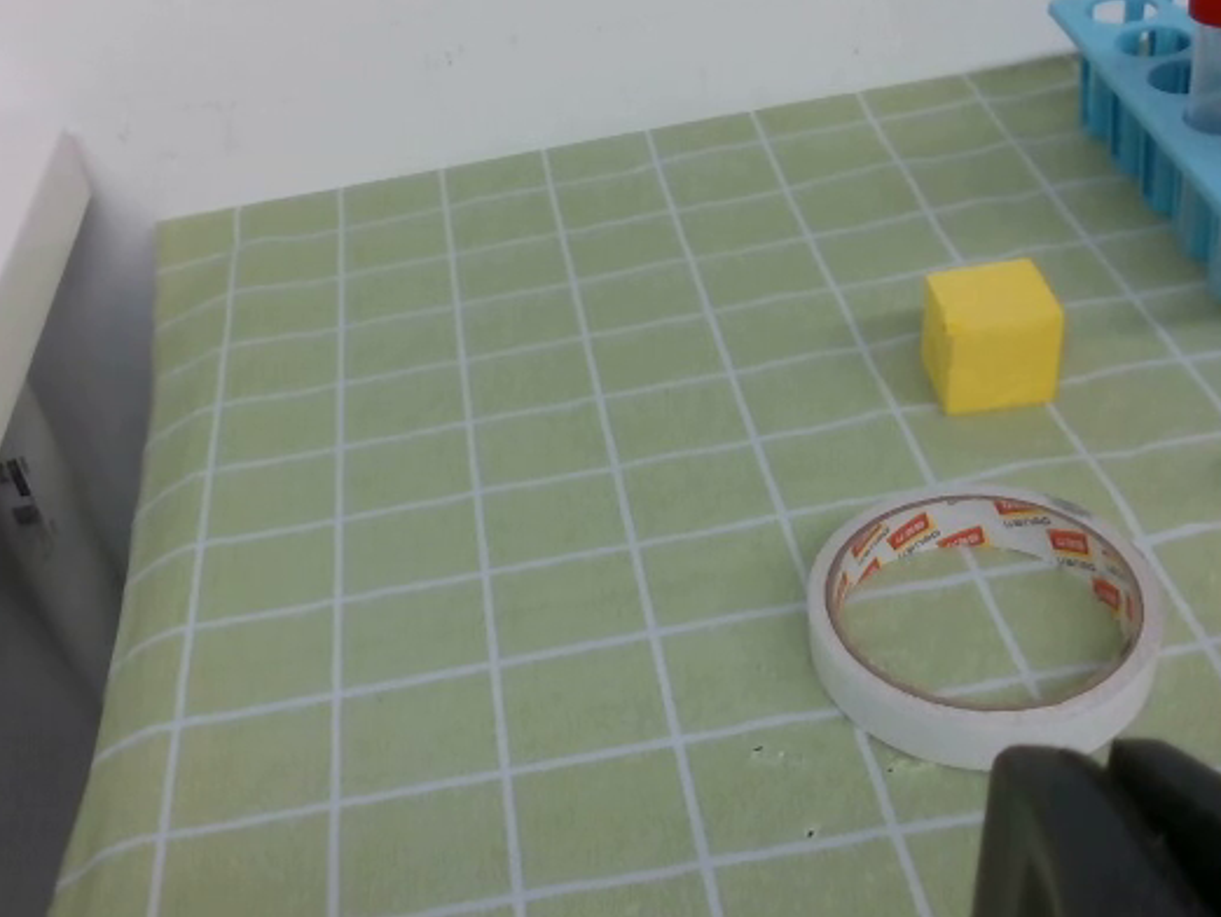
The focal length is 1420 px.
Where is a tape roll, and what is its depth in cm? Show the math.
Location: (943, 731)
Endpoints: (810, 628), (1161, 628)
Apparent size = 1161 − 810 = 351 px
Physical size ≈ 9.2 cm
Distance from the camera = focal length × physical size ÷ apparent size = 1420 × 9.2 ÷ 351 = 37.2 cm
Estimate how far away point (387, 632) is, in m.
0.453
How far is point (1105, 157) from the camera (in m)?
0.610
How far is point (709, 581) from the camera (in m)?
0.449
